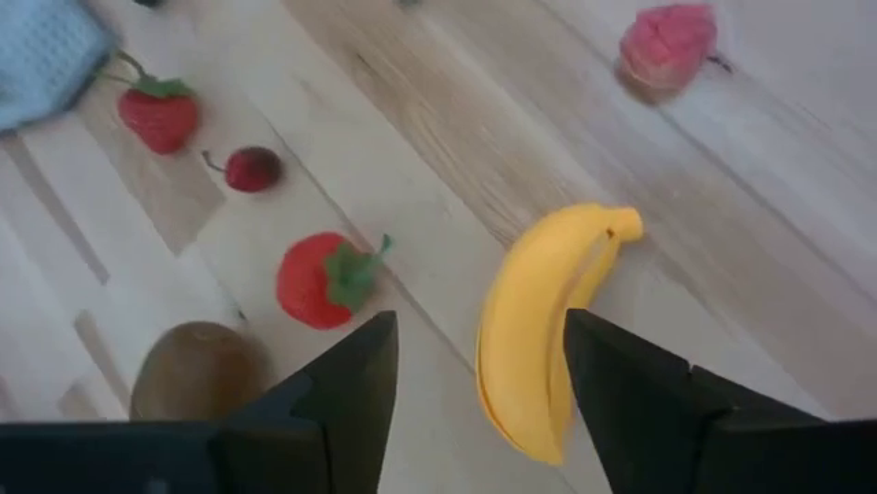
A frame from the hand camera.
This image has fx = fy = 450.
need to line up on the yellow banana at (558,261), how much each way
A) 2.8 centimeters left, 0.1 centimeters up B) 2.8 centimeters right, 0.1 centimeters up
B
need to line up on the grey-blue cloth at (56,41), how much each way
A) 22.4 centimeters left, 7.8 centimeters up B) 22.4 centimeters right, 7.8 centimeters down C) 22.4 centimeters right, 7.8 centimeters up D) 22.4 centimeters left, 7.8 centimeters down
A
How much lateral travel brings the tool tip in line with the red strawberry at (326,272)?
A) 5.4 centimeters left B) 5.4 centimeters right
A
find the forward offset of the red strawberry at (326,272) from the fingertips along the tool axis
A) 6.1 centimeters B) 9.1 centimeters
A
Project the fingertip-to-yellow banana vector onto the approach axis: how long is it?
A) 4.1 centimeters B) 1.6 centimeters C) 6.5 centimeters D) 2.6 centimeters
A
